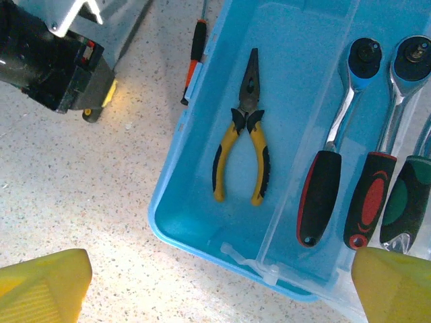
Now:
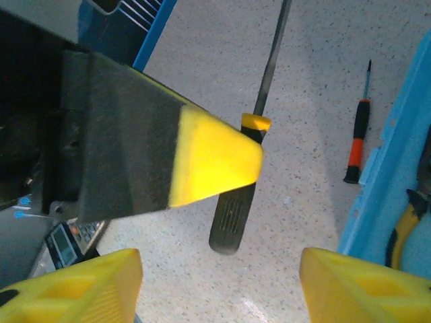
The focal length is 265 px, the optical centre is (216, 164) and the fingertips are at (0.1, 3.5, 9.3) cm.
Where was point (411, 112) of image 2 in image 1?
[235, 29]
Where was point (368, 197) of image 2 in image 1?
[191, 111]
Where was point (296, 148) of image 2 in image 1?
[138, 70]
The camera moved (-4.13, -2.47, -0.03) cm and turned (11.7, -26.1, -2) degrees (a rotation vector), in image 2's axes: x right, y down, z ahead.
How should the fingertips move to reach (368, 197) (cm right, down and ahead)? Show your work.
In image 1: (191, 111)
Lens distortion: small
Corrected for the turn = (191, 111) rotated by (-11.7, 26.1, 2) degrees = (317, 166)
Disparity in x = 317 - 368 = -51 px
Pixels from centre = 317 - 216 = 101 px
Depth = (focal length × move right - pixels from centre × move ahead) / disparity = (265 × (-4.13) - 101 × (-0.03)) / (-51) = (-1094.45 - (-3.03)) / (-51) = -1091.42 / (-51) = 21.4 cm
Right of the camera = (x - centre x) × depth / focal length = (368 - 216) × 21.4 / 265 = 12.3 cm
Down from the camera = (y - centre y) × depth / focal length = (197 - 164) × 21.4 / 265 = 2.7 cm
Offset = (right, down, depth) - fingertips = (12.3, 2.7, 21.4) - (0.1, 3.5, 9.3) = (12.2, -0.8, 12.1) cm
Between the fingers? no
